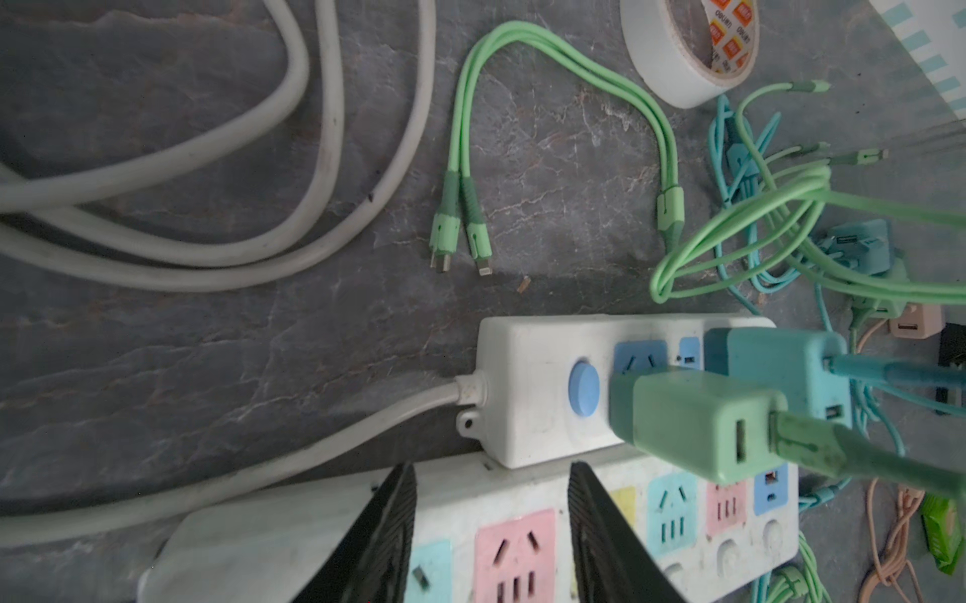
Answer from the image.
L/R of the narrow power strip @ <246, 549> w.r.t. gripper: left
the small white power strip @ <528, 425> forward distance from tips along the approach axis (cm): 2.8
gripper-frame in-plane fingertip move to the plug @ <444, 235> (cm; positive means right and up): -1.6, 5.0
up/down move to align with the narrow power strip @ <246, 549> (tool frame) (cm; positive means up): -0.6
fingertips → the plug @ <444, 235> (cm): 7.8
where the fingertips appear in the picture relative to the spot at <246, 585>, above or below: above
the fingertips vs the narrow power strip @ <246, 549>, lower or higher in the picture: higher
